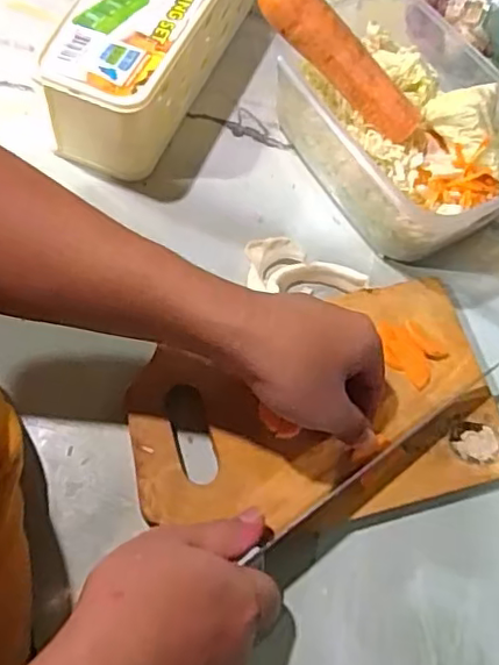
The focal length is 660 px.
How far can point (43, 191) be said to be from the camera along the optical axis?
0.34 m

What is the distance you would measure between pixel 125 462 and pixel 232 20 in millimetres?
369

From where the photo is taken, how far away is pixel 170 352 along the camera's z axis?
0.44 meters

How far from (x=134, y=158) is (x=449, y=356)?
10.65 inches

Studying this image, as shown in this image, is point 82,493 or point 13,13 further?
point 13,13

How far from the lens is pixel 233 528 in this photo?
37.6 centimetres

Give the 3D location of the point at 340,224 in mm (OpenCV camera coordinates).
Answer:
(68, -85, 505)

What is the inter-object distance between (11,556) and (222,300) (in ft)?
0.56

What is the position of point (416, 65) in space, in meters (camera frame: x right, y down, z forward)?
(0.130, -0.208, 0.492)

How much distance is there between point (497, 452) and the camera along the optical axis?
1.455ft

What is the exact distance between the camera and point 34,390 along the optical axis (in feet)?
1.50

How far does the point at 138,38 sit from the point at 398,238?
23.2 cm

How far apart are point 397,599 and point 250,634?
0.363ft

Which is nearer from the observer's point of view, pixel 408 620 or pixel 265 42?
pixel 408 620

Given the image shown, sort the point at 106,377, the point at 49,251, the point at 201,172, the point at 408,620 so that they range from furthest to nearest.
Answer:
the point at 201,172, the point at 106,377, the point at 408,620, the point at 49,251

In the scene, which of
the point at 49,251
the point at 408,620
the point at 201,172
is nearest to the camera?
the point at 49,251

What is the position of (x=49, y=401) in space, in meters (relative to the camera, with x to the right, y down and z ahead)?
(-0.135, 0.042, 0.457)

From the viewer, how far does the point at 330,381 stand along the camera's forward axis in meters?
0.37

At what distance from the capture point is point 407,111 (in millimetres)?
449

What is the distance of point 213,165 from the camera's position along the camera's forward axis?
0.51m

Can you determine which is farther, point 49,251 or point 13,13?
point 13,13

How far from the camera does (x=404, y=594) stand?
42.4cm
